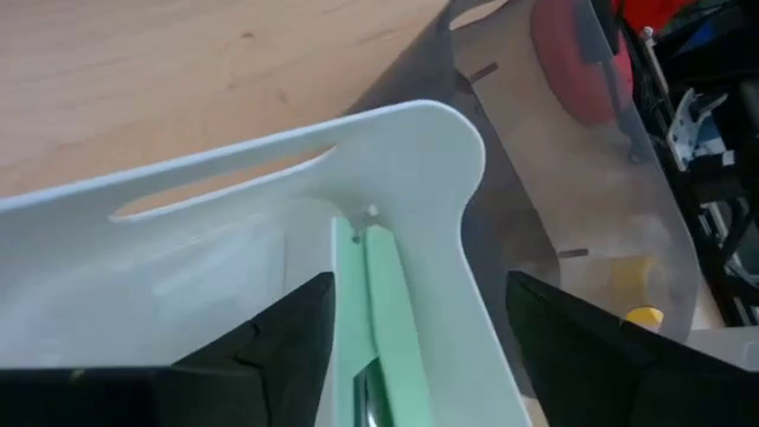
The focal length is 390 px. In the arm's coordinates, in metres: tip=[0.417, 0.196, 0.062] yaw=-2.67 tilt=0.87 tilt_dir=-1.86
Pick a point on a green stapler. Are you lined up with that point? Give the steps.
Green stapler: at (378, 311)
Going straight down, the gripper lands at: (389, 286)
Offset right in the picture ≈ -0.005 m
Offset up in the picture ≈ -0.008 m
Picture right, in the arm's axes = (cos(yaw), sin(yaw)) = (cos(-2.67), sin(-2.67)) = (-0.891, -0.454)
Picture up, in the arm's axes = (-sin(yaw), cos(yaw)) = (0.454, -0.891)
Move = offset right × picture right + offset up × picture up = -0.005 × (-0.891, -0.454) + (-0.008) × (0.454, -0.891) = (0.001, 0.009) m
Goal = tip + move = (0.417, 0.196) + (0.001, 0.009) = (0.418, 0.205) m
Distance to move = √(0.001² + 0.009²) = 0.009 m
Lined up (within 0.02 m)? 0.009 < 0.02, so yes
